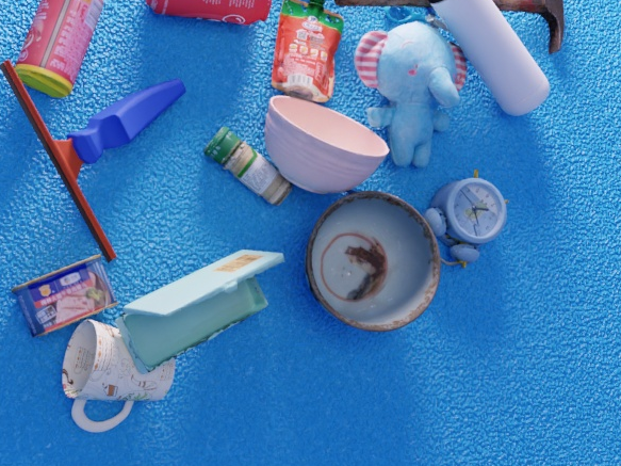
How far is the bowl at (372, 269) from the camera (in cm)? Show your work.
Edges: (372, 191), (372, 331)
Physical span ≈ 16.2 cm
Span in pixels = 331 - 191 = 140 px
Focal length ≈ 980 px
Distance from the camera = focal length × physical span / span in pixels = 980 × 16.2 / 140 = 113.4 cm
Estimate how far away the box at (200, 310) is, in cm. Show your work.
Edges: (122, 338), (284, 258)
Physical span ≈ 19.2 cm
Span in pixels = √((284 - 122)² + (338 - 258)²) = 181 px
Distance from the camera = focal length × physical span / span in pixels = 980 × 19.2 / 181 = 104.0 cm
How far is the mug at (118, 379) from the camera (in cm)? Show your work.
Edges: (61, 376), (174, 376)
Physical span ≈ 12.0 cm
Span in pixels = 174 - 61 = 113 px
Distance from the camera = focal length × physical span / span in pixels = 980 × 12.0 / 113 = 104.1 cm
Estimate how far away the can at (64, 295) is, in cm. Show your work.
Edges: (21, 312), (108, 278)
Physical span ≈ 10.0 cm
Span in pixels = √((108 - 21)² + (312 - 278)²) = 93 px
Distance from the camera = focal length × physical span / span in pixels = 980 × 10.0 / 93 = 105.4 cm
